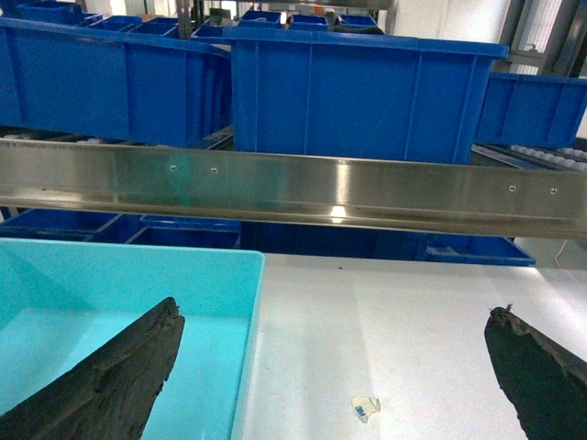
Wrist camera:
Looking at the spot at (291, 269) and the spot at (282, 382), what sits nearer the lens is the spot at (282, 382).
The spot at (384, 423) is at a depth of fourteen inches.
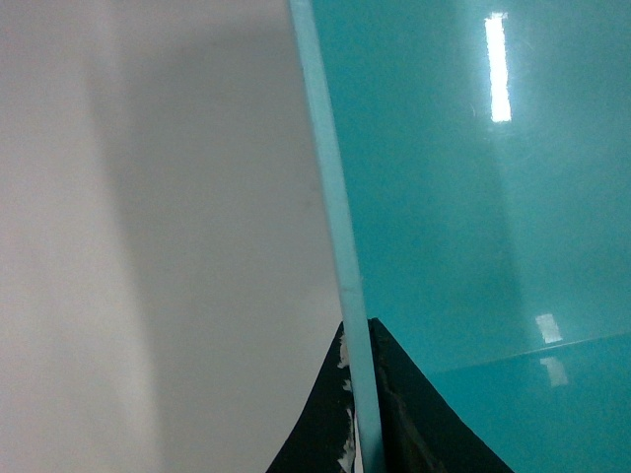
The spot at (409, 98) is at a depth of seven inches.
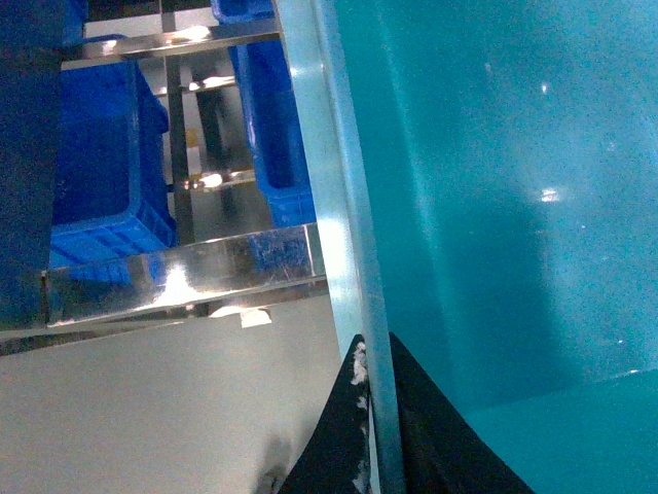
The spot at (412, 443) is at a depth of three inches.
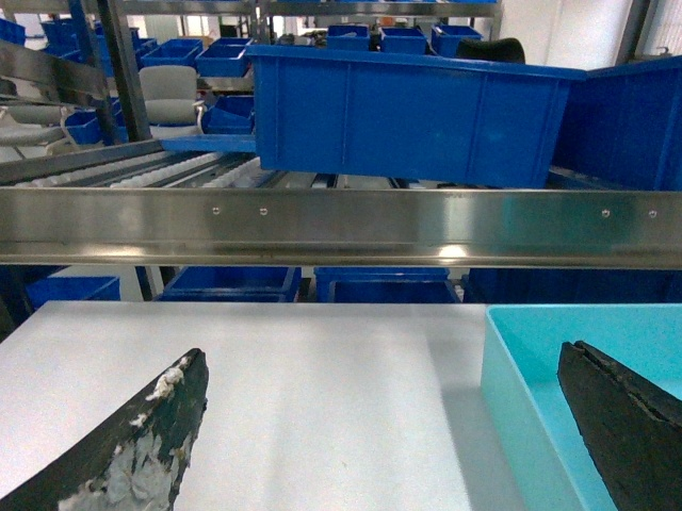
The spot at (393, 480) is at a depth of fifteen inches.
